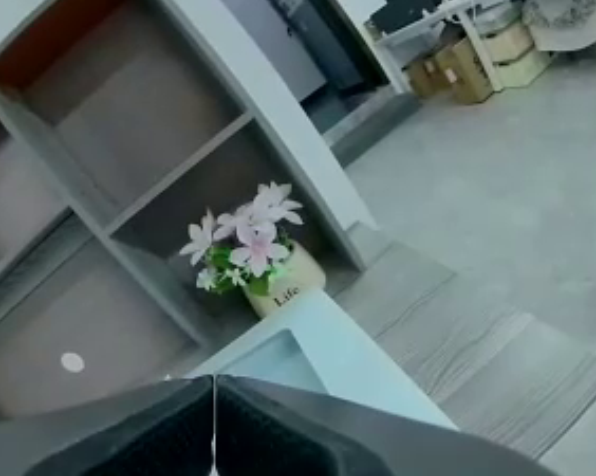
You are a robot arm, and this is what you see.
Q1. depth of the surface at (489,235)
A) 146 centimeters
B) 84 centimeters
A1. A)

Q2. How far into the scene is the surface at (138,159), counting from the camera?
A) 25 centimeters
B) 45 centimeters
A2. B)

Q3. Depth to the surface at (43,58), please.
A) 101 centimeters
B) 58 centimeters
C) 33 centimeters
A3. C)

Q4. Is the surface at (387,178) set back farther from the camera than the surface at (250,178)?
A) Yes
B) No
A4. A)

